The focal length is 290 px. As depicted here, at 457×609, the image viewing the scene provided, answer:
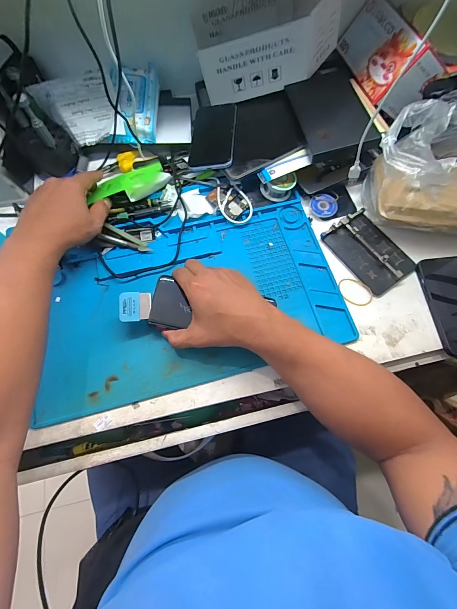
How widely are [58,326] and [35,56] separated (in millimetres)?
440

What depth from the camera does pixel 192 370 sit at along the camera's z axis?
394 millimetres

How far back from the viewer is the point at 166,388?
38.7cm

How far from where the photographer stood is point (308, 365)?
330 mm

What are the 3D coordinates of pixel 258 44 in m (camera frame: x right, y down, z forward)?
(0.045, -0.399, 0.442)

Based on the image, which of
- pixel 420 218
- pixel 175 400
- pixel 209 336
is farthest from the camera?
pixel 420 218

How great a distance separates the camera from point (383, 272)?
44.2cm

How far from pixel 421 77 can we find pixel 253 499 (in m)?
0.676

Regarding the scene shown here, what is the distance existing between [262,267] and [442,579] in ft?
1.194

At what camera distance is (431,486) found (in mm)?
269

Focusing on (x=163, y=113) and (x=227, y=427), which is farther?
(x=163, y=113)

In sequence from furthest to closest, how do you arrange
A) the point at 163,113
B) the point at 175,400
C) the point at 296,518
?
the point at 163,113
the point at 175,400
the point at 296,518

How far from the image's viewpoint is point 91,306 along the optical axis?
0.421 m

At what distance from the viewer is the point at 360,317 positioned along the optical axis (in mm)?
424

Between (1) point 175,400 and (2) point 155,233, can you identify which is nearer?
(1) point 175,400

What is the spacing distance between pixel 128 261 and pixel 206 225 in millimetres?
137

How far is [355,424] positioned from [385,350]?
0.135 m

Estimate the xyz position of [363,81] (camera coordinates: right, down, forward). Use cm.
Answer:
(24.3, -40.2, 51.9)

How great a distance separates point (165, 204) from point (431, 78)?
1.636 ft

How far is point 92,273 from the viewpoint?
1.435 feet

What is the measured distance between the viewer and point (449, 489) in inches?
10.26

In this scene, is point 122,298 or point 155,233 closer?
point 122,298

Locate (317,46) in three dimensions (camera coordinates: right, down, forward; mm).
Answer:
(146, -421, 471)
